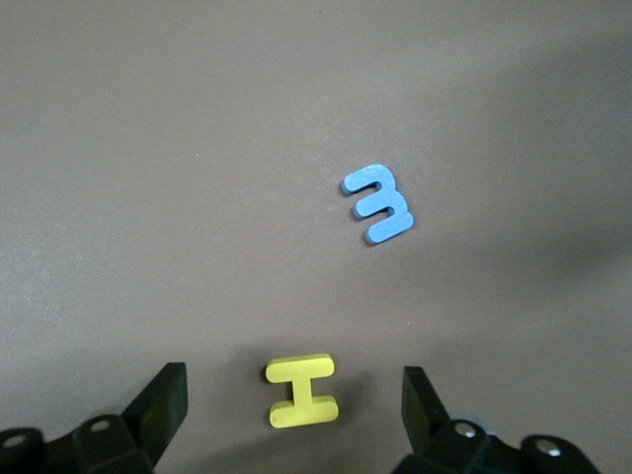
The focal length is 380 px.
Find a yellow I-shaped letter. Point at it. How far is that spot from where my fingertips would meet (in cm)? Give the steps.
Where the fingertips would meet: pixel (295, 386), depth ≈ 16.4 cm
Yellow I-shaped letter: pixel (303, 410), depth ≈ 17.5 cm
Forward = object depth - fingertip depth = 17.5 - 16.4 = 1.1 cm
Right of the fingertips ≈ 0.3 cm
Down from the fingertips ≈ 1.5 cm
Straight-line distance = sqrt(forward^2 + right^2 + down^2) = sqrt(1.1^2 + 0.3^2 + 1.5^2) = 1.9 cm
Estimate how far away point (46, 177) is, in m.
0.179
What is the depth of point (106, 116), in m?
0.185
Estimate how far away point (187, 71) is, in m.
0.191
